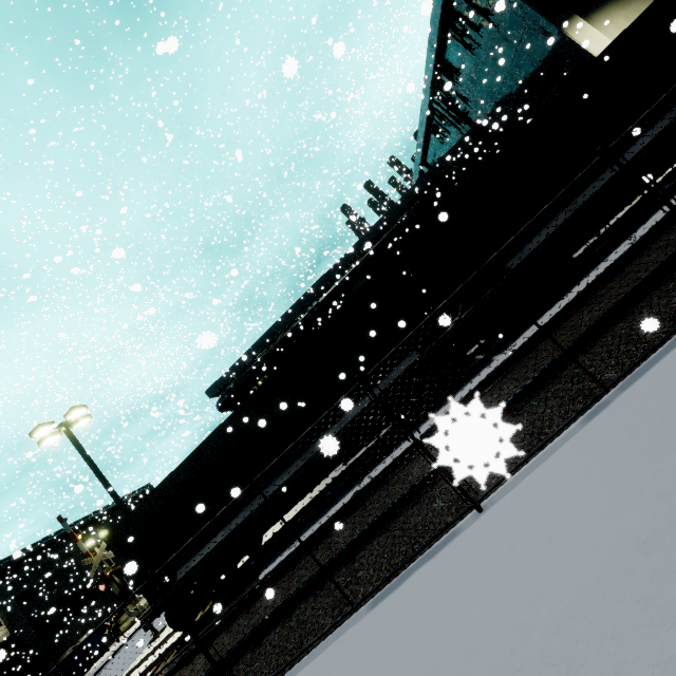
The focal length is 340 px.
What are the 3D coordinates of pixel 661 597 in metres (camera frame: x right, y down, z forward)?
(1.93, 1.54, 2.01)

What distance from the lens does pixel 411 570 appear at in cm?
425

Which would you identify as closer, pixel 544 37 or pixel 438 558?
pixel 438 558

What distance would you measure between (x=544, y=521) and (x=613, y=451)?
0.95m

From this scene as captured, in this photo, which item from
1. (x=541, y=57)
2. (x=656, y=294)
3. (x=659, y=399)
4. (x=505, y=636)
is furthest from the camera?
(x=541, y=57)

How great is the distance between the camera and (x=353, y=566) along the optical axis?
530 cm

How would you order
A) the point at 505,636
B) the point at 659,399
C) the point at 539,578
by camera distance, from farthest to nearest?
the point at 659,399
the point at 539,578
the point at 505,636

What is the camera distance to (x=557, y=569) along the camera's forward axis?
105 inches

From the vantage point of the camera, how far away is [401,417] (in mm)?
8883

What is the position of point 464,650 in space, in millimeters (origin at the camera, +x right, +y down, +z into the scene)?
(1014, 2507, 2715)

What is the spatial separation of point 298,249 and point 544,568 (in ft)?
30.0

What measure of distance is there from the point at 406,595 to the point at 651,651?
2593mm

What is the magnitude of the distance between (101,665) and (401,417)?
115ft

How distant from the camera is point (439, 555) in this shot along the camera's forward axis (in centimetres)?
407

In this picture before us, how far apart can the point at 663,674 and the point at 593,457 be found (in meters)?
1.88

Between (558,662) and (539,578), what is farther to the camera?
(539,578)

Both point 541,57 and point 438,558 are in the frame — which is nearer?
point 438,558

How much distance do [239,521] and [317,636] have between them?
6.54 metres

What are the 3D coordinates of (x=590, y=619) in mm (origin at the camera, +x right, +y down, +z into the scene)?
(1642, 1827, 2193)

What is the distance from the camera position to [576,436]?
3.90m

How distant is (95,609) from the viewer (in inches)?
1586

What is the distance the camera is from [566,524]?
2.95 meters

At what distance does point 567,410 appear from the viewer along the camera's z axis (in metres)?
4.39
